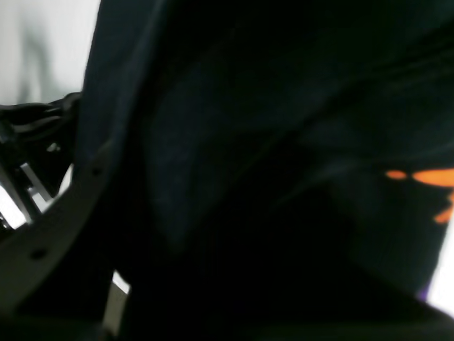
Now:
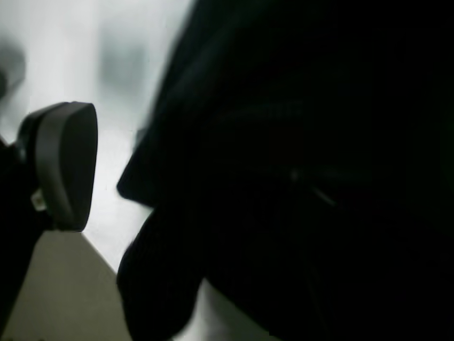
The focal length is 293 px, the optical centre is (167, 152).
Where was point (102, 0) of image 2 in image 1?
[55, 65]
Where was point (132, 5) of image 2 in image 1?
[72, 62]
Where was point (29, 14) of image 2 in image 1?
[14, 88]
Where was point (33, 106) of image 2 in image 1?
hidden
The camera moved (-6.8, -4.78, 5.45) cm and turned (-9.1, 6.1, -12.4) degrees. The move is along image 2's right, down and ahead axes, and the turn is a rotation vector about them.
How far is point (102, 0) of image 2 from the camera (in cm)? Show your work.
In image 1: (55, 65)
Lens distortion: small
With the camera's turn undone = (55, 65) rotated by (9.1, -6.1, 12.4) degrees = (38, -23)
Parallax in x = 38 - 102 = -64 px
Pixels from centre = 38 - 167 = -129 px
Depth = (focal length * move right - pixels from centre * move ahead) / parallax = (293 * (-6.8) - (-129) * 5.45) / (-64) = (-1992.4 - (-703.05)) / (-64) = -1289.35 / (-64) = 20.1 cm
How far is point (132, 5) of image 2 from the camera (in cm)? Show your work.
In image 1: (72, 62)
Lens distortion: small
With the camera's turn undone = (72, 62) rotated by (9.1, -6.1, 12.4) degrees = (58, -21)
Parallax in x = 58 - 132 = -74 px
Pixels from centre = 58 - 167 = -109 px
Depth = (focal length * move right - pixels from centre * move ahead) / parallax = (293 * (-6.8) - (-109) * 5.45) / (-74) = (-1992.4 - (-594.05)) / (-74) = -1398.35 / (-74) = 18.9 cm
